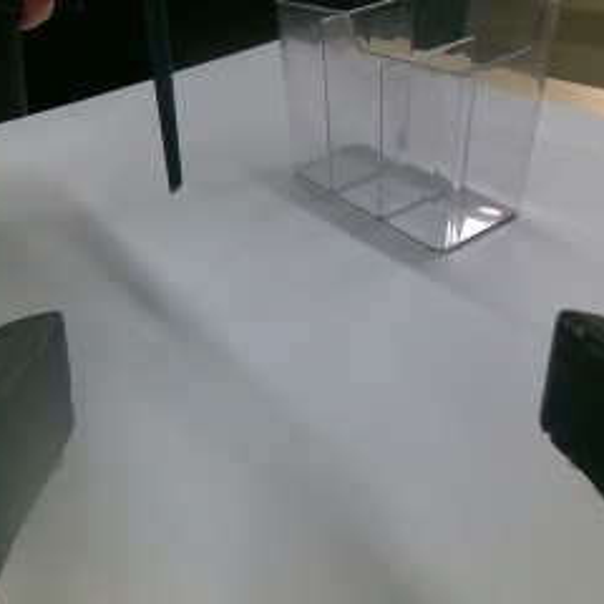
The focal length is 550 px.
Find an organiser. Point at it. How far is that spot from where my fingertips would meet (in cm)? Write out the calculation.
Where the fingertips would meet: at (301, 343), depth ~ 11.2 cm
Organiser: at (416, 74), depth ~ 22.1 cm
Ahead = object depth - fingertip depth = 22.1 - 11.2 = 10.9 cm
Right of the fingertips ~ 5.6 cm
Down from the fingertips ~ -10.1 cm
Distance = sqrt(ahead**2 + right**2 + down**2) = sqrt(10.9**2 + 5.6**2 + (-10.1)**2) = 15.9 cm
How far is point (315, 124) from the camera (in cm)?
29.7
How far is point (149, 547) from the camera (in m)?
0.162
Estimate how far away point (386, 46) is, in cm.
28.4
